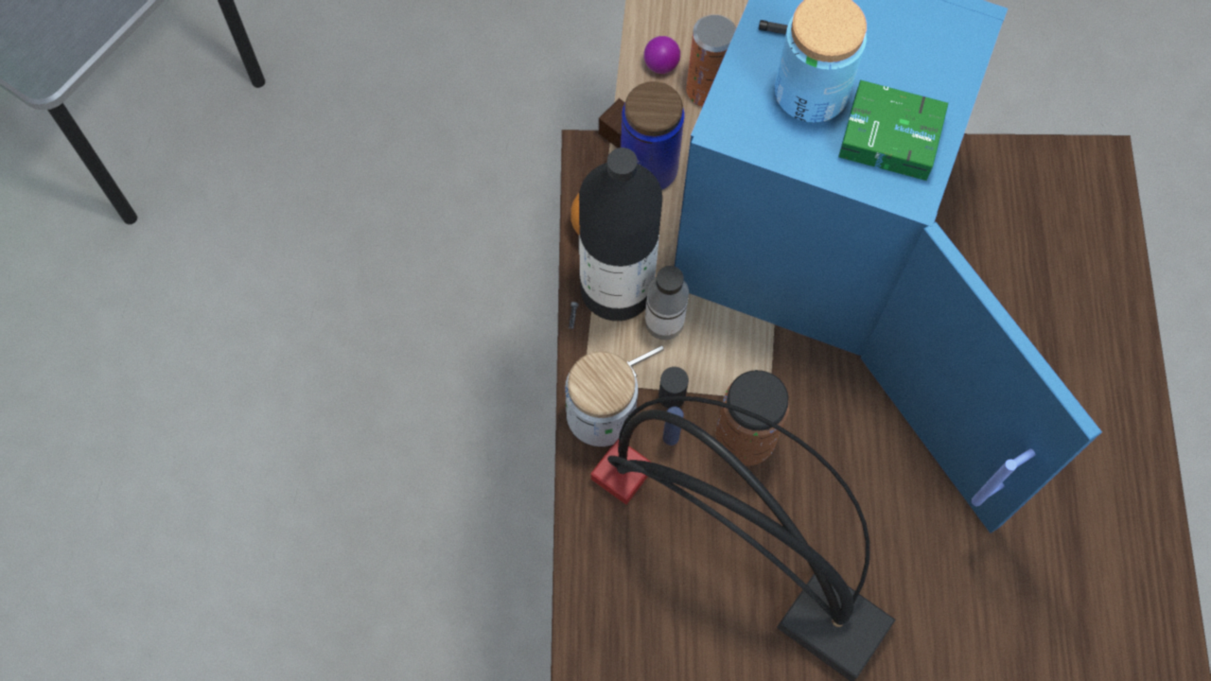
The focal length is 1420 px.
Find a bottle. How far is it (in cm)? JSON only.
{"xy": [619, 235], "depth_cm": 147.2}
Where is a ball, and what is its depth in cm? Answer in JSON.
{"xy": [661, 54], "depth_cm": 177.3}
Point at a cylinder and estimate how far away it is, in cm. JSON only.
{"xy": [672, 430], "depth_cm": 158.1}
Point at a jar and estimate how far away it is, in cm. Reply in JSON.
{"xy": [654, 129], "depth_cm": 161.1}
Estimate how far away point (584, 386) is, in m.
1.537
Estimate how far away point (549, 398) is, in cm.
263.2
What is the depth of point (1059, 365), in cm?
167.2
